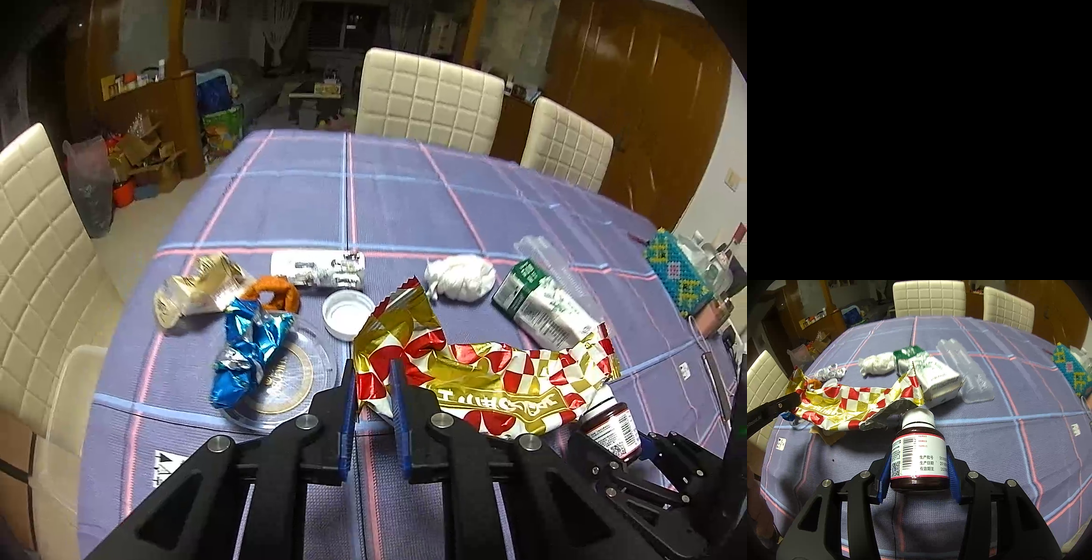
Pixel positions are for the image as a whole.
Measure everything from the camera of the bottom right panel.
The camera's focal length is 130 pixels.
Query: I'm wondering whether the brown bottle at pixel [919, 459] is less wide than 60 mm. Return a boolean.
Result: True
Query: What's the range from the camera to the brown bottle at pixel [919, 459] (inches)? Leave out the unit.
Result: 3.2
